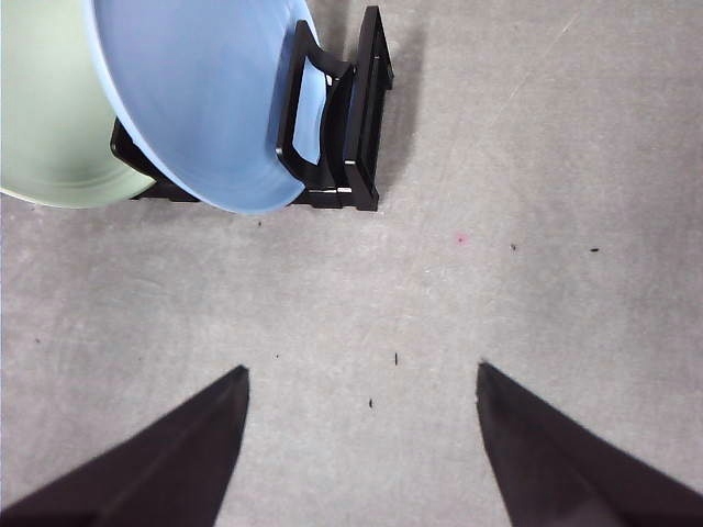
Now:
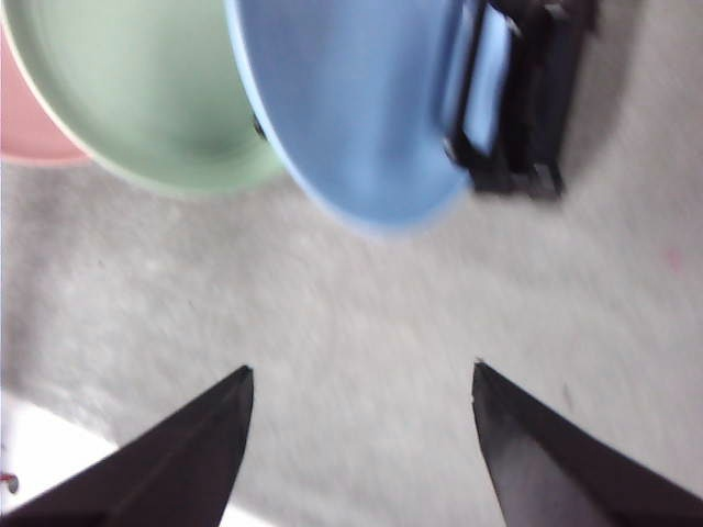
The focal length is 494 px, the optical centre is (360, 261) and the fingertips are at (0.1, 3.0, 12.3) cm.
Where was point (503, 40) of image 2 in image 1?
[323, 88]
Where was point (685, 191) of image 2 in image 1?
[465, 194]
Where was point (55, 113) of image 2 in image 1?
out of view
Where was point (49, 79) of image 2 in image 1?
out of view
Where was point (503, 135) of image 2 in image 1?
[328, 157]
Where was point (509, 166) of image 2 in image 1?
[335, 182]
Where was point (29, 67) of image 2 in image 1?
out of view
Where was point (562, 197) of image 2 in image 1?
[379, 206]
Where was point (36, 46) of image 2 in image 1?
out of view
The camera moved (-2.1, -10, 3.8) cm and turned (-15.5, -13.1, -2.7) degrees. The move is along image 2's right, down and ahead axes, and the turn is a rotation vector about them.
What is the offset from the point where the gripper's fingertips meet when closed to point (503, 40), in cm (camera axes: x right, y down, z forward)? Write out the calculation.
Same point in image 1: (323, 88)
Lens distortion: small
Corrected for the turn = (323, 88) rotated by (15.5, 13.1, 2.7) degrees = (453, -85)
Shift in y = -85 − 40 = -125 px
Pixels from centre = -85 − 261 = -346 px
Depth = (focal length × move down − pixels from centre × move ahead) / shift = (494 × (-10) − (-346) × 3.8) / (-125) = (-4940 − (-1314.8)) / (-125) = -3625.2 / (-125) = 29.0 cm
Right of the camera = (x − centre x) × depth / focal length = (503 − 360) × 29.0 / 494 = 8.4 cm
Down from the camera = (y − centre y) × depth / focal length = (40 − 261) × 29.0 / 494 = -13.0 cm
From the fingertips = (right, down, depth) − fingertips = (8.4, -13.0, 29.0) − (0.1, 3.0, 12.3) = (8.3, -16.0, 16.7) cm
Between the fingers? no
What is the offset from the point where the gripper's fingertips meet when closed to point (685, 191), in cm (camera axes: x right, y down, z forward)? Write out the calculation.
Same point in image 1: (465, 194)
Lens distortion: small
Corrected for the turn = (465, 194) rotated by (15.5, 13.1, 2.7) degrees = (614, 45)
Shift in y = 45 − 191 = -146 px
Pixels from centre = 45 − 261 = -216 px
Depth = (focal length × move down − pixels from centre × move ahead) / shift = (494 × (-10) − (-216) × 3.8) / (-146) = (-4940 − (-820.8)) / (-146) = -4119.2 / (-146) = 28.2 cm
Right of the camera = (x − centre x) × depth / focal length = (685 − 360) × 28.2 / 494 = 18.6 cm
Down from the camera = (y − centre y) × depth / focal length = (191 − 261) × 28.2 / 494 = -4.0 cm
From the fingertips = (right, down, depth) − fingertips = (18.6, -4.0, 28.2) − (0.1, 3.0, 12.3) = (18.5, -7.0, 15.9) cm
Between the fingers? no
